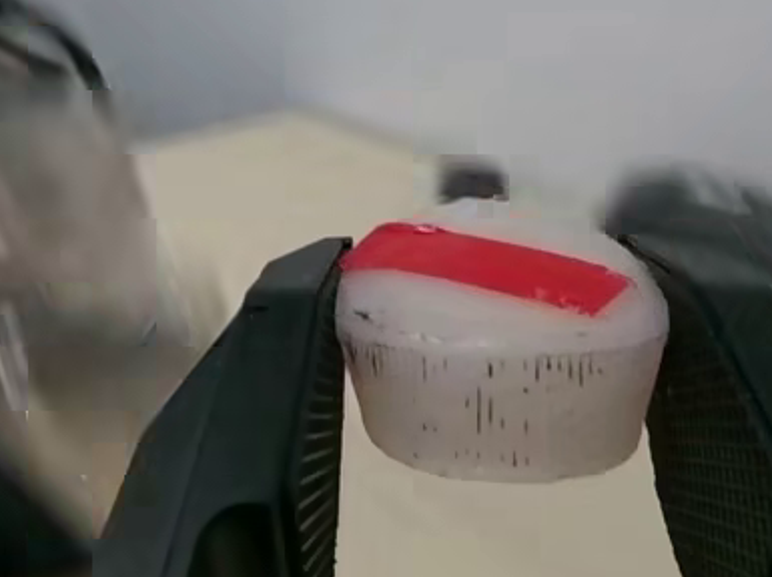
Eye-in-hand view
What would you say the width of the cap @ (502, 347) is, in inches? In reality, the cap @ (502, 347) is 1.3 in wide.
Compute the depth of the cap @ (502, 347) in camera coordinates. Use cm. The cap @ (502, 347) appears at a camera distance of 7.4 cm.
